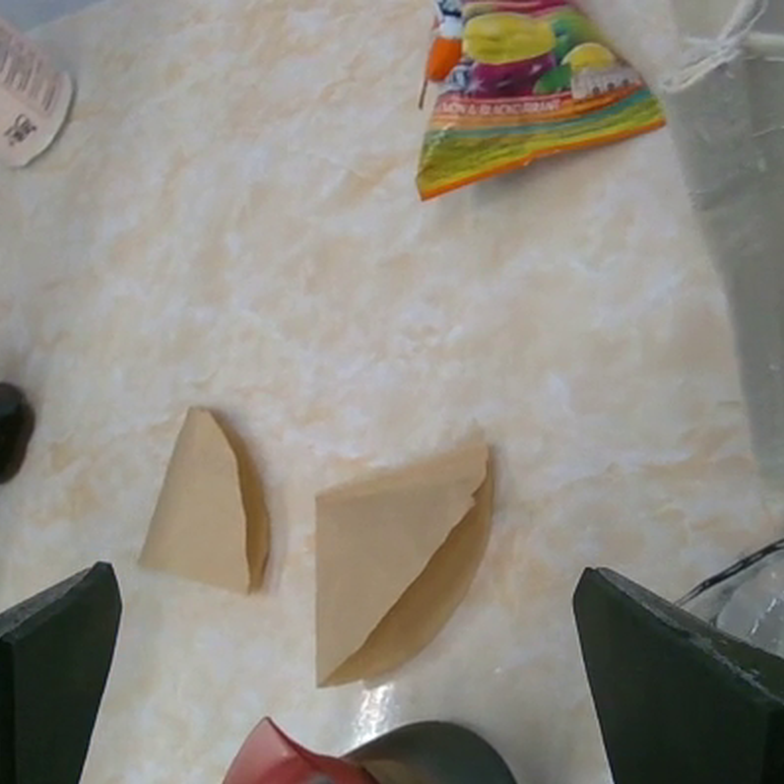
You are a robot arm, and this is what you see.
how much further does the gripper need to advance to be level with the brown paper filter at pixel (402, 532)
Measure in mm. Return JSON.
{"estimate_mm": 152}
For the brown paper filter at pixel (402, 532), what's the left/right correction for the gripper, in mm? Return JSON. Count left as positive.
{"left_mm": -23}
